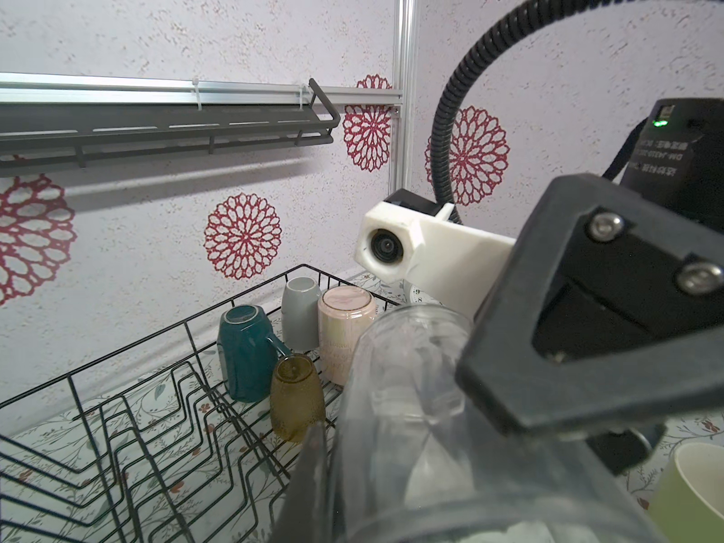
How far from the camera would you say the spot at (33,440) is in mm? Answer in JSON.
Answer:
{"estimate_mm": 380}
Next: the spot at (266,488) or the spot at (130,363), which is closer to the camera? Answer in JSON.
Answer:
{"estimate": "spot at (266,488)"}
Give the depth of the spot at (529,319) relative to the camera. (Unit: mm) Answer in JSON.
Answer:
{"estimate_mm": 70}
